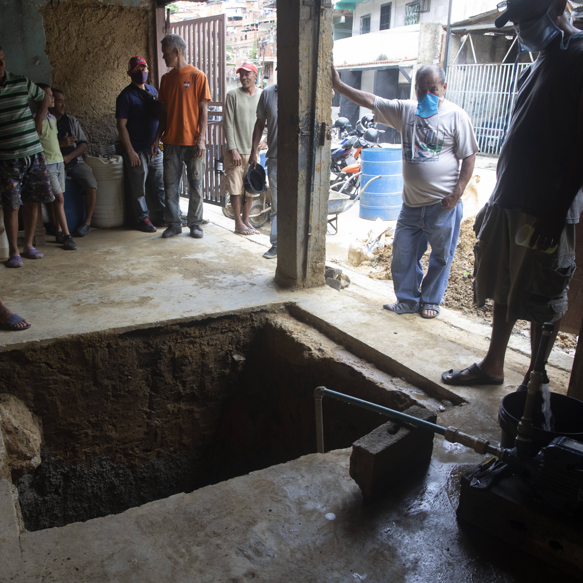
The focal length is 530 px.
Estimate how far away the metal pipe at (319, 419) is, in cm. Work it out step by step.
Edges: (319, 386), (318, 453)
Physical size: about 31.6 cm
Size in the image = sqrt((319 - 318)^2 + (453 - 386)^2) = 67 px
Depth = focal length * physical size / size in the image = 530 * 31.6 / 67 = 250.0 cm
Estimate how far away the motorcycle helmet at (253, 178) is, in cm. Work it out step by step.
Edges: (254, 162), (254, 194)
Physical size: about 33.0 cm
Size in the image = 194 - 162 = 32 px
Depth = focal length * physical size / size in the image = 530 * 33.0 / 32 = 546.6 cm
